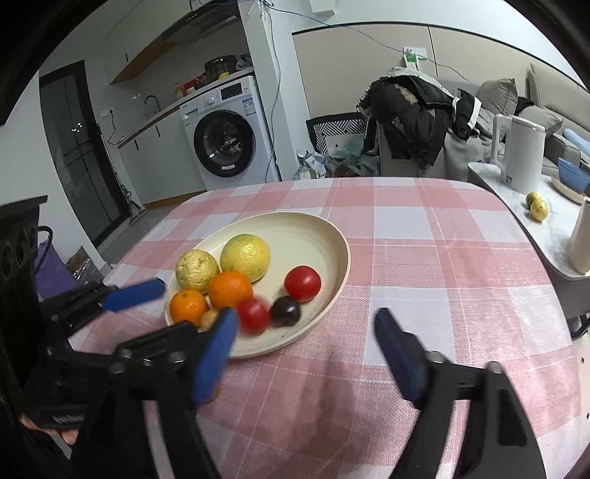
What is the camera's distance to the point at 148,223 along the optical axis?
6.242ft

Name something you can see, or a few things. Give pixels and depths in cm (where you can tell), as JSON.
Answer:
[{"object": "white kettle", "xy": [520, 155]}, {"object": "washing machine", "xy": [229, 136], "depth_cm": 140.0}, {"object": "dark plum", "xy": [285, 310], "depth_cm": 17.9}, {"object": "cream plate", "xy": [317, 228], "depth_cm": 26.9}]

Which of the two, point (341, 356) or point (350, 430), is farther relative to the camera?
point (341, 356)

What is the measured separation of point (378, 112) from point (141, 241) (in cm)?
102.6

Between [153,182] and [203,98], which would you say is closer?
[203,98]

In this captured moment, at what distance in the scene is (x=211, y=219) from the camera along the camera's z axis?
39.9cm

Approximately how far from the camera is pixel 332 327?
0.602 feet

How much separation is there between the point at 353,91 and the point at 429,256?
184.9 centimetres

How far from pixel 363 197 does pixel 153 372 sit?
34.5cm

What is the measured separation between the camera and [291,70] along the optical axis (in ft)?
4.17

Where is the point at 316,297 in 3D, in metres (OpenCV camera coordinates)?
(0.010, 0.040, 0.208)

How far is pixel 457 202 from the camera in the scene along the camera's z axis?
28.9 cm

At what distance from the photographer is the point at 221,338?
0.09 metres

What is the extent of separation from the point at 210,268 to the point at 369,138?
4.744 feet

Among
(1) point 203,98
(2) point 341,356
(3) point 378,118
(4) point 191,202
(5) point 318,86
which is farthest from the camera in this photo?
(5) point 318,86

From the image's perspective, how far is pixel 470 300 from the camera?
0.17m

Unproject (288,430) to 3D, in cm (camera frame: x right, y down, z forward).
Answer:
(-1.2, 12.1, 12.1)

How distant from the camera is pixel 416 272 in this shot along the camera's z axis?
209 mm
